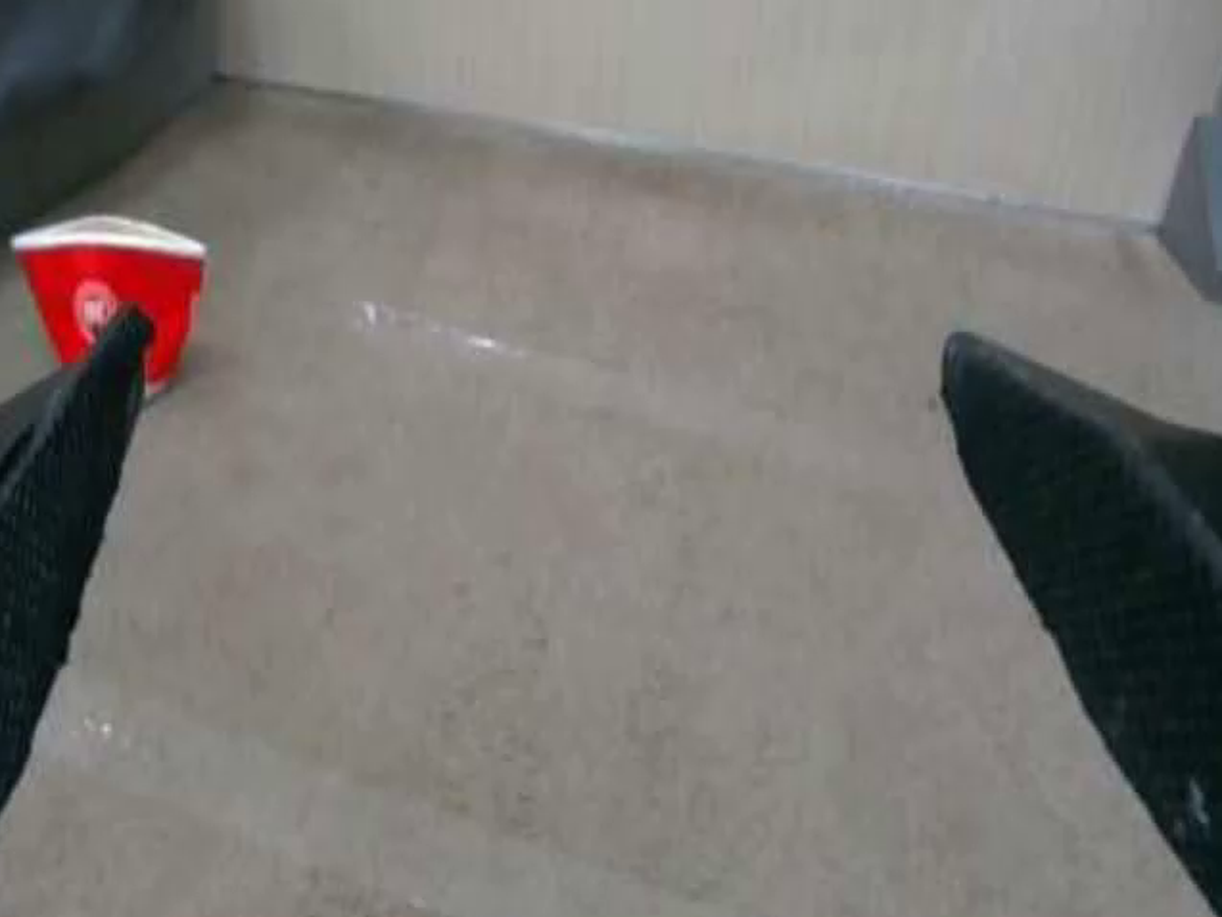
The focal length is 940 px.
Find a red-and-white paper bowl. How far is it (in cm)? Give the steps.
Location: (94, 265)
Endpoints: (24, 268), (193, 318)
Span in pixels = √((193 - 24)² + (318 - 268)²) = 176 px
Physical span ≈ 13.3 cm
Distance from the camera = focal length · physical span / span in pixels = 940 · 13.3 / 176 = 71.0 cm
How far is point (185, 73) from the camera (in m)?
1.189
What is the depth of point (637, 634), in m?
0.591
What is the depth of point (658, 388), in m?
0.791
